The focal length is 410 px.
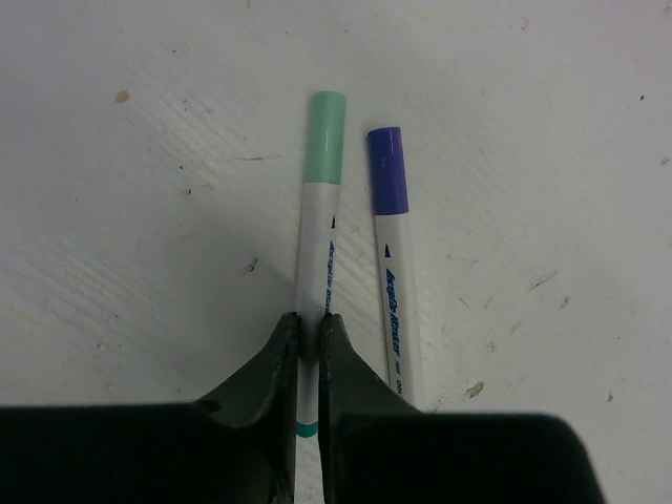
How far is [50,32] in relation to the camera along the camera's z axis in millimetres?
125

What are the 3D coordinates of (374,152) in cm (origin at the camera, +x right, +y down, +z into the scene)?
(1.1, -3.6, 14.4)

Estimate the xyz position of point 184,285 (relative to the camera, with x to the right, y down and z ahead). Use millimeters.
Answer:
(-55, 10, 143)

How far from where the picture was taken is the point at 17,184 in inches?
5.07

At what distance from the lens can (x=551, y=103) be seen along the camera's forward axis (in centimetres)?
16.1

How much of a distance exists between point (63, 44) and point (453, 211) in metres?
0.143

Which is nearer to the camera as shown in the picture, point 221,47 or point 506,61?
point 221,47

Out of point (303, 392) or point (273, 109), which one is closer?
point (303, 392)

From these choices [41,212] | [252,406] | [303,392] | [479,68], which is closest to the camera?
[252,406]

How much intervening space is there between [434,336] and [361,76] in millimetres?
103

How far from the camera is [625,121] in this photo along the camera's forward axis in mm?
169

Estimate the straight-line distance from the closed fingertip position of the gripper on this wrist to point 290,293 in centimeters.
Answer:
1.5

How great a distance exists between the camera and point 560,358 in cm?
17.8

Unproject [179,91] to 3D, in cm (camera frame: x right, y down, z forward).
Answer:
(-5.4, -5.4, 13.4)

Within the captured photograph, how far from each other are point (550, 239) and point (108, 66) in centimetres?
17.5

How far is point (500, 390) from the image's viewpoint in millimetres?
174

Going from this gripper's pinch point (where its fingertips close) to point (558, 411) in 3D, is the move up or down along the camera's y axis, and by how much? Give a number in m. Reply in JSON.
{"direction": "down", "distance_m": 0.045}

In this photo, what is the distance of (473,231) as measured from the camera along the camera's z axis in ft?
0.530

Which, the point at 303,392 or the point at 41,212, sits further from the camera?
the point at 41,212

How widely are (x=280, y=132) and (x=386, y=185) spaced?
0.135 feet

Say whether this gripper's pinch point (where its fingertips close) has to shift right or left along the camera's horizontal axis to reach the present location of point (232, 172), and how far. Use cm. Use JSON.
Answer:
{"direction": "left", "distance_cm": 3.0}

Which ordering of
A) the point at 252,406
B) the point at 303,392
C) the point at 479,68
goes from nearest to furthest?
the point at 252,406
the point at 303,392
the point at 479,68

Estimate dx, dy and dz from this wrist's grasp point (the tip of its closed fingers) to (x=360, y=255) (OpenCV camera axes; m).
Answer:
(0.015, -0.024, 0.005)

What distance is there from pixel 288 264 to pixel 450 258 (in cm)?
6.4

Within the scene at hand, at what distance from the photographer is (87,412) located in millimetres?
34

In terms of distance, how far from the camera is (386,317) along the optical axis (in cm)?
15.5

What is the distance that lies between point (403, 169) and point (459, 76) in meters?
0.043
